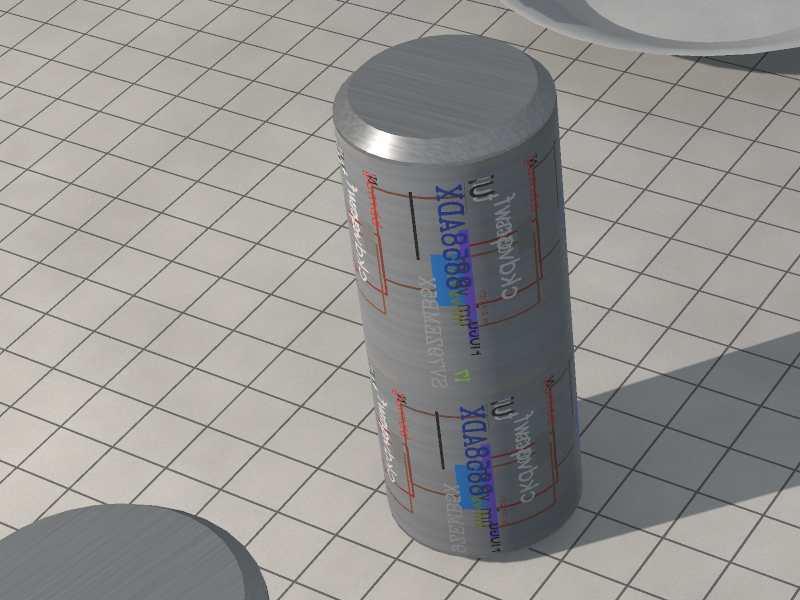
Checking: how far is the spot at pixel (151, 578) from the can located at (464, 289)?
13.5 cm
The can located at (464, 289) is how far from the camera?
51.4 cm
Which is closer to where the photo was taken from, the spot at pixel (42, 418) or the spot at pixel (524, 87)?
The spot at pixel (524, 87)
The spot at pixel (300, 75) is how far from the spot at pixel (524, 87)?
27.7 cm
is the camera less than 30 cm away from the spot at pixel (590, 393)
Reply YES or NO.
NO
